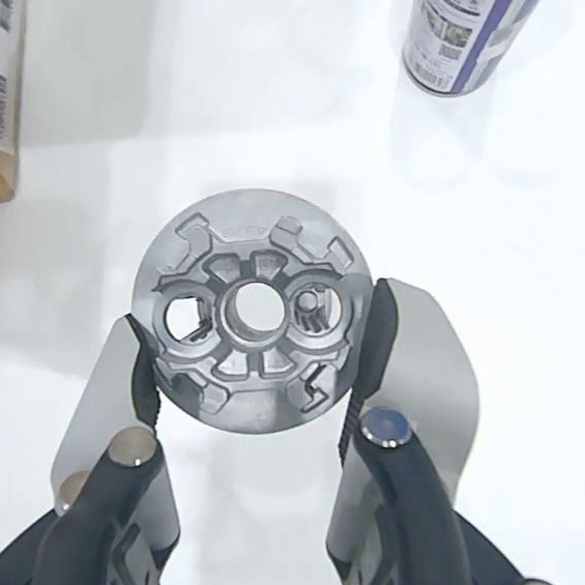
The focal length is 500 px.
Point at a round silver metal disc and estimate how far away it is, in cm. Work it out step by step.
Location: (254, 292)
Edge pixels: (225, 429), (272, 191)
Apparent size = sqrt((272 - 225)^2 + (429 - 191)^2) = 243 px
Actual size: about 5.5 cm
Distance from the camera = focal length * actual size / apparent size = 500 * 5.5 / 243 = 11.3 cm
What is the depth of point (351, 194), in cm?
25.2
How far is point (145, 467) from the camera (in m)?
0.083
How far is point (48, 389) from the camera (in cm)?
28.2
